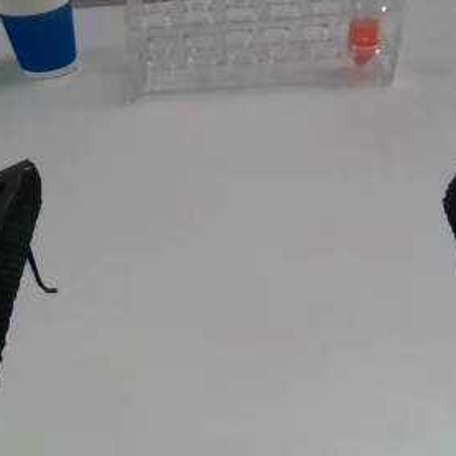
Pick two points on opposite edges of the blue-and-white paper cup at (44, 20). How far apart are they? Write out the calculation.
Real size ≈ 6.3 cm
Edge pixels: (3, 24), (71, 19)
Size in the image = √((71 − 3)² + (24 − 19)²) = 68 px
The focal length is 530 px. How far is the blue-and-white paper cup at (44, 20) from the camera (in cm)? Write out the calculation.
Depth = focal length × real size / size in the image = 530 × 6.3 / 68 = 49.1 cm
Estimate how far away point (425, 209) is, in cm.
35.5
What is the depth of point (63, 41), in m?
0.52
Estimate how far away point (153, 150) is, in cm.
42.8
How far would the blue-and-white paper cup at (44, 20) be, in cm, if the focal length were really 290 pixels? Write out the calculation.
Depth = focal length × real size / size in the image = 290 × 6.3 / 68 = 26.9 cm
